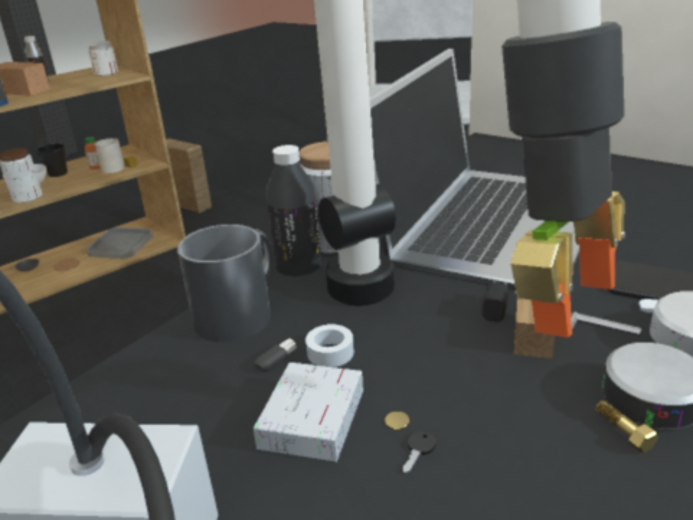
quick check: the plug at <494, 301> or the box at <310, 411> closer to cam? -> the box
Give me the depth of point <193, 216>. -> 2.572 meters
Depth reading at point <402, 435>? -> 0.574 meters
